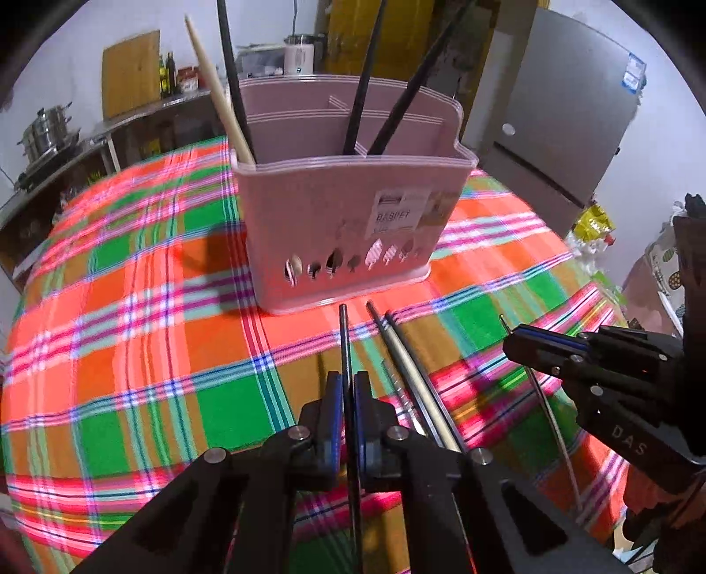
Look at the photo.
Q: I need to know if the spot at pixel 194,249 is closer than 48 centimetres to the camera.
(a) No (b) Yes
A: (b) Yes
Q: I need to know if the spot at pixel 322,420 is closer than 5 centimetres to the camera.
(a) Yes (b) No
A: (b) No
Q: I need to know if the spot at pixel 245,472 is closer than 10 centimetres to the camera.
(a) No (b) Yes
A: (b) Yes
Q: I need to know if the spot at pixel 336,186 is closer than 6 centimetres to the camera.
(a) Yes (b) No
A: (b) No
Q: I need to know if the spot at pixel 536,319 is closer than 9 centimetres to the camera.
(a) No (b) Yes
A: (a) No
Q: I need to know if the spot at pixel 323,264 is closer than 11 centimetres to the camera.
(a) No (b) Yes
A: (a) No
